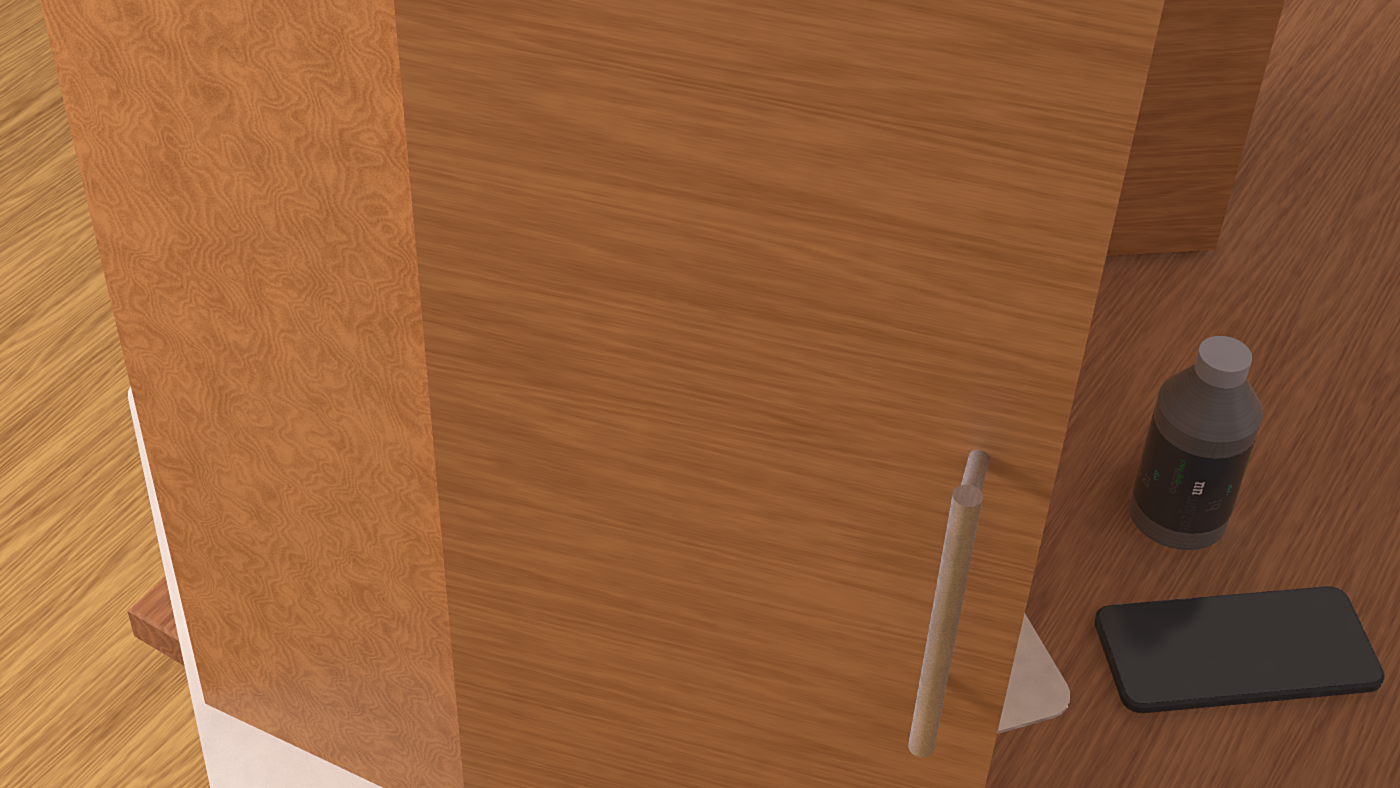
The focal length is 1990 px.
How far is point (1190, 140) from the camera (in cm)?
133.1
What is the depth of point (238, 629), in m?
1.030
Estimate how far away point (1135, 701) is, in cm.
111.6
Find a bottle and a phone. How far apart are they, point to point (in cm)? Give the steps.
Bottle: pixel (1197, 448), depth ≈ 115.0 cm
Phone: pixel (1237, 649), depth ≈ 114.5 cm
Difference in the image plane ≈ 11.7 cm
Depth difference = 115.0 - 114.5 = 0.5 cm
Distance = √(difference in the image plane² + depth difference²) = √(11.7² + 0.5²) = 11.7 cm
